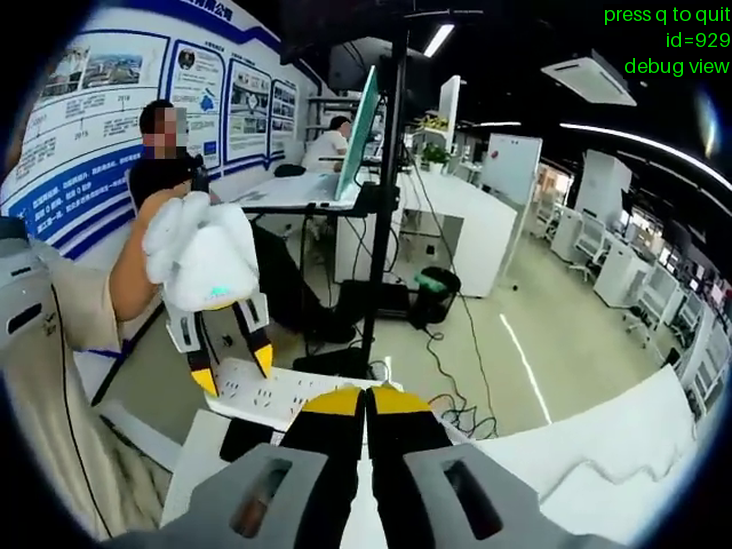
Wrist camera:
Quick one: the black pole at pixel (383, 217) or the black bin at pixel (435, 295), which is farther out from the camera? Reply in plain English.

The black bin is farther.

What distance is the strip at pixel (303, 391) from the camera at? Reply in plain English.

Estimated at 0.24 m.

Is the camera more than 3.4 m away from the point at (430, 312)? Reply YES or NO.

NO

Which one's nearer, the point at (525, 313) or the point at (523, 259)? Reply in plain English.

The point at (525, 313) is closer.

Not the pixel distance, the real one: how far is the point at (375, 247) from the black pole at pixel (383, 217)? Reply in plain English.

The distance is about 0.09 m.

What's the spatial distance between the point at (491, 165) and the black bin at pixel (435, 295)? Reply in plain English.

1.68 m

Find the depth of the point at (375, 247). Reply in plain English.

I'd estimate 0.65 m.

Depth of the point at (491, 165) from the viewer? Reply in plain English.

It's about 2.04 m away.

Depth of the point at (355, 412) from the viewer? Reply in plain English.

0.08 m from the camera.

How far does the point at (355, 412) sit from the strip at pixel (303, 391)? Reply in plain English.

It's about 0.19 m.

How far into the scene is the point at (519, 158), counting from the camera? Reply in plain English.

About 1.55 m.

